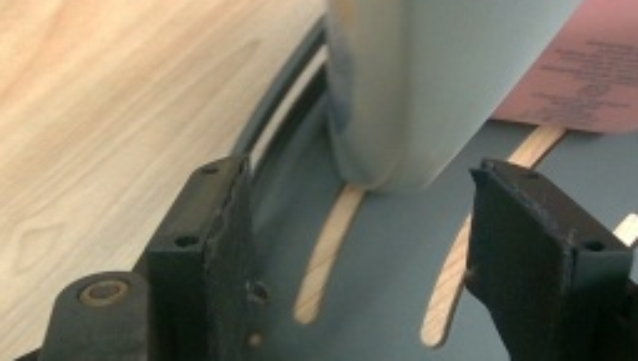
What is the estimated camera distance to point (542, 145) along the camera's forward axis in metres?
0.180

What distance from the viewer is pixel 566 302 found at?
7.6cm

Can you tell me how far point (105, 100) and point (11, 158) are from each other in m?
0.038

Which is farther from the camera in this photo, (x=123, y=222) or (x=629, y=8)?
(x=123, y=222)

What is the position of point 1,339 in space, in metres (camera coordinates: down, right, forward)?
(0.052, -0.103, 0.173)

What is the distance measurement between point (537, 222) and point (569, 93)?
0.075m

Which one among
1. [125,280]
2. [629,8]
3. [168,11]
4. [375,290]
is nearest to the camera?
[125,280]

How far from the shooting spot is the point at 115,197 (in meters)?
0.182

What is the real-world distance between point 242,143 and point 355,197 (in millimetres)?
41

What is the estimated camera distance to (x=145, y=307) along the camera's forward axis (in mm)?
69

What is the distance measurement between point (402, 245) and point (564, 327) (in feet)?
0.323

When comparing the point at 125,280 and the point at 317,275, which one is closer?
the point at 125,280

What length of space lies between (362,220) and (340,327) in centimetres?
3.5

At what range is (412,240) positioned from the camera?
0.575 feet

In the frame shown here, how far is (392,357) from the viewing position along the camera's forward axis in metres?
0.168

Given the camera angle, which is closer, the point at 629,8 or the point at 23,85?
the point at 629,8

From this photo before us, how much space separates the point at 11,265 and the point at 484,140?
16.3 centimetres

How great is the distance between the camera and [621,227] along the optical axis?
0.573 feet

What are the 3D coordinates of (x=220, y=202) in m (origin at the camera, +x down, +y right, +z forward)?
(0.004, -0.016, 0.089)

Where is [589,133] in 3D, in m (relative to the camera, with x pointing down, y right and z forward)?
(-0.016, 0.090, 0.181)

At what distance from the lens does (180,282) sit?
75 mm

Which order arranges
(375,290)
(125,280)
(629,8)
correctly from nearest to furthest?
(125,280), (629,8), (375,290)

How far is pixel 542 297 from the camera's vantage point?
81 millimetres
